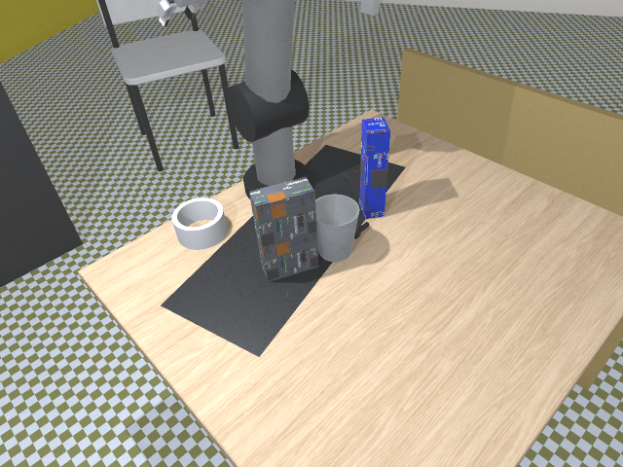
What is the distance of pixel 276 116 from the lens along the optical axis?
0.853 metres

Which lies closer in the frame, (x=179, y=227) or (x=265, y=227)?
(x=265, y=227)

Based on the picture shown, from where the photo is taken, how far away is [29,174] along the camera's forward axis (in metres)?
1.649

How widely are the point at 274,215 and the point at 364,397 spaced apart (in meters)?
0.293

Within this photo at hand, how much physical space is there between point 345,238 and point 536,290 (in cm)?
32.3

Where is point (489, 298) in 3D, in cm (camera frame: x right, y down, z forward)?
(28.7, 10.5, 77.9)

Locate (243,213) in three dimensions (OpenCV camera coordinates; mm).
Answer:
(-136, -40, 965)

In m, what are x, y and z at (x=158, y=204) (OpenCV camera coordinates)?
(-0.665, -0.125, 2.090)

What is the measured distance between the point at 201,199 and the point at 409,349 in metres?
0.478

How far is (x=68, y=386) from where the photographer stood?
1454 millimetres

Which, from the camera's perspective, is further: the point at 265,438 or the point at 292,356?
the point at 292,356

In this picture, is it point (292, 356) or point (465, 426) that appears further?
point (292, 356)

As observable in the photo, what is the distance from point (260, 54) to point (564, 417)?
1228mm

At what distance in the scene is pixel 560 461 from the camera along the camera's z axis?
122.9cm

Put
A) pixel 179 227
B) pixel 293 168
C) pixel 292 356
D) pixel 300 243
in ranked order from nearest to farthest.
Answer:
pixel 292 356, pixel 300 243, pixel 179 227, pixel 293 168

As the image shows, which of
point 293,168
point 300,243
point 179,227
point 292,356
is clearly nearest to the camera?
point 292,356

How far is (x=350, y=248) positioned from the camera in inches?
33.44

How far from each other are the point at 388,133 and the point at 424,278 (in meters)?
0.252

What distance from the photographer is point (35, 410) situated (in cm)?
140.3

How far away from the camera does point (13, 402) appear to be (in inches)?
56.08

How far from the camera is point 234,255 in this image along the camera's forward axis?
2.881 ft

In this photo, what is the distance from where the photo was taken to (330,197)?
841mm

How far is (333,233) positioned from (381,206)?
0.166 meters
